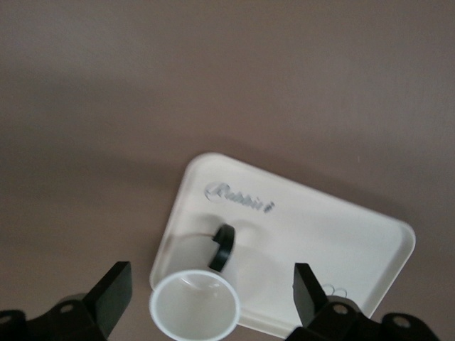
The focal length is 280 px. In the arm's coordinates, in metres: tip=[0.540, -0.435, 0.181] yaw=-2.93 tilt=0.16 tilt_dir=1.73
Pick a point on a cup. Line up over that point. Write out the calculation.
Cup: pixel (195, 302)
Going straight down, the gripper lands at: (222, 187)
Offset right in the picture ≈ -0.038 m
Offset up in the picture ≈ -0.141 m
Picture right, in the arm's axes = (cos(yaw), sin(yaw)) = (cos(-2.93), sin(-2.93)) = (-0.978, -0.210)
Picture up, in the arm's axes = (-sin(yaw), cos(yaw)) = (0.210, -0.978)
Move = offset right × picture right + offset up × picture up = -0.038 × (-0.978, -0.210) + (-0.141) × (0.210, -0.978) = (0.008, 0.146) m
Target = tip + move = (0.540, -0.435) + (0.008, 0.146) = (0.548, -0.289) m
Length of the move = √(0.008² + 0.146²) = 0.146 m
Lined up already (within 0.02 m)? 0.146 ≥ 0.02, so no
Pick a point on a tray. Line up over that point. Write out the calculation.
Tray: pixel (288, 223)
Going straight down, the gripper lands at: (222, 187)
Offset right in the picture ≈ 0.083 m
Offset up in the picture ≈ -0.050 m
Picture right, in the arm's axes = (cos(yaw), sin(yaw)) = (cos(-2.93), sin(-2.93)) = (-0.978, -0.210)
Picture up, in the arm's axes = (-sin(yaw), cos(yaw)) = (0.210, -0.978)
Move = offset right × picture right + offset up × picture up = 0.083 × (-0.978, -0.210) + (-0.050) × (0.210, -0.978) = (-0.092, 0.031) m
Target = tip + move = (0.540, -0.435) + (-0.092, 0.031) = (0.448, -0.404) m
Length of the move = √((-0.092)² + 0.031²) = 0.097 m
Lined up already (within 0.02 m)? 0.097 ≥ 0.02, so no
